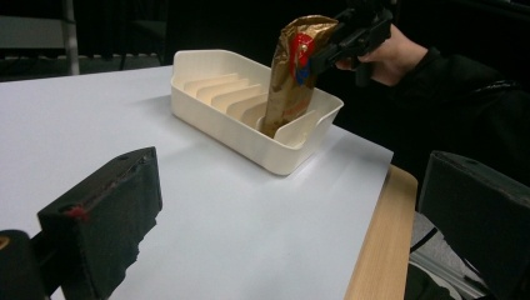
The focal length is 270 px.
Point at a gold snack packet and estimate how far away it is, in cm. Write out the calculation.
Pixel: (304, 35)
Edges: (271, 67), (314, 82)
Size in pixels = √((314 - 271)² + (82 - 67)²) = 46 px
Actual size ≈ 6.0 cm
Depth = focal length · actual size / size in pixels = 270 · 6.0 / 46 = 35.2 cm
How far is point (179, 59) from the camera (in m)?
0.400
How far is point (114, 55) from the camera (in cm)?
233.1
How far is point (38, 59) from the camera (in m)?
1.908
